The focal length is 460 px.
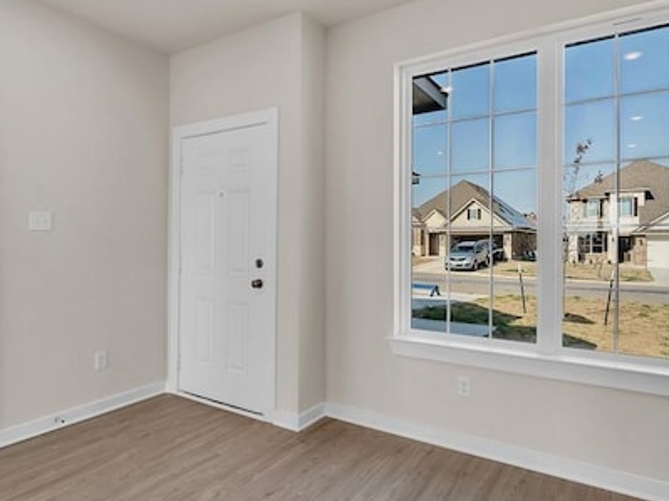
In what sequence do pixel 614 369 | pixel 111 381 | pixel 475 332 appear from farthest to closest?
pixel 111 381, pixel 475 332, pixel 614 369

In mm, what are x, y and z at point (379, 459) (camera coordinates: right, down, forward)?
(262, 1189, 2639)

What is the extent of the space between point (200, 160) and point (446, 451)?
266 centimetres

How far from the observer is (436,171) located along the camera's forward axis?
9.58ft

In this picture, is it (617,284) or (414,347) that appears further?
(414,347)

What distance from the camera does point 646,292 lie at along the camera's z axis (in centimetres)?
231

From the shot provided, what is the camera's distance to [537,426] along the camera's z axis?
2499 millimetres

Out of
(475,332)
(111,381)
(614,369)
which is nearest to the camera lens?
(614,369)

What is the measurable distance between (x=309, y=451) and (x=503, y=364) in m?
1.24

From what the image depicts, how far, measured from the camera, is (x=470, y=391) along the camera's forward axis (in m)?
2.70

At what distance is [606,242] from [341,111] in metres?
1.84

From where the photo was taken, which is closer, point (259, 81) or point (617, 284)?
point (617, 284)

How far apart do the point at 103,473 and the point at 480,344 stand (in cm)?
221

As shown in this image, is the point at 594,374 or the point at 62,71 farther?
the point at 62,71

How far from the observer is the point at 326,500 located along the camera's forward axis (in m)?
2.25

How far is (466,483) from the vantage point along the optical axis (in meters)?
2.39

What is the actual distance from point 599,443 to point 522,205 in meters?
1.30

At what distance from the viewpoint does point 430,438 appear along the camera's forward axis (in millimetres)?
2837

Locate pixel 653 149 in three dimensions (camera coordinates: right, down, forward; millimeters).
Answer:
(1611, -510, 2267)

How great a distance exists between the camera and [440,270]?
2.93m

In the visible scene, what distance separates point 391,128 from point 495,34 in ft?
2.65

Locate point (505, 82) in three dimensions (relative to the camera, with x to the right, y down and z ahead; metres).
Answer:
(1.02, -1.00, 2.66)

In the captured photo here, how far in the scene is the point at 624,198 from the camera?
2347 mm
